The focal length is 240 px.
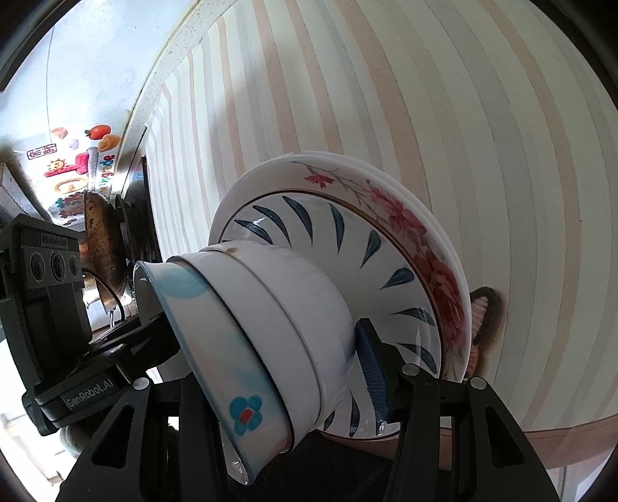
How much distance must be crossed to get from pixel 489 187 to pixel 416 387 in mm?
96

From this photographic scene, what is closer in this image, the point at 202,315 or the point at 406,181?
the point at 202,315

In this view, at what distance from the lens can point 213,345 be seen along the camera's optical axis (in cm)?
7.1

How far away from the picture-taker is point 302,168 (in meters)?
0.121

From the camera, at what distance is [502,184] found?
82 mm

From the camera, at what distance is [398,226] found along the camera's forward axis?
98mm

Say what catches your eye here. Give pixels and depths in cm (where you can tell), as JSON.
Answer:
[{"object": "pastel-striped cloth-covered bench", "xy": [483, 135], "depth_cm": 8.1}, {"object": "blackened round metal wok", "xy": [104, 251], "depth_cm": 32.8}, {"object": "wall", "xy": [81, 149]}]

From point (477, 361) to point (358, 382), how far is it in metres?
0.077

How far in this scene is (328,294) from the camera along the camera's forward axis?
0.359 ft

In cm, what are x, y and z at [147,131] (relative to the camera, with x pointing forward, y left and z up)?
(33.5, 31.1, 25.4)

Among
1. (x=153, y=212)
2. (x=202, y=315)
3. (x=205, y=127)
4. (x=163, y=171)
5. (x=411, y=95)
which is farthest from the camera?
(x=153, y=212)

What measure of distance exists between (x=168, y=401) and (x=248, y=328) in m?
0.043

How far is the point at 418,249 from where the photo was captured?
0.094 meters

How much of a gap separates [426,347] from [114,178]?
0.786 metres

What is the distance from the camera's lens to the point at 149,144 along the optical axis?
33.7 cm

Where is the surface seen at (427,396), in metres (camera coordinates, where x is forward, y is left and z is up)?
(0.064, -0.040, -0.045)

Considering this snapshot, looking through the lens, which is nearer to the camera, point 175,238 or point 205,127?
point 205,127

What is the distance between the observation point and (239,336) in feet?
0.254
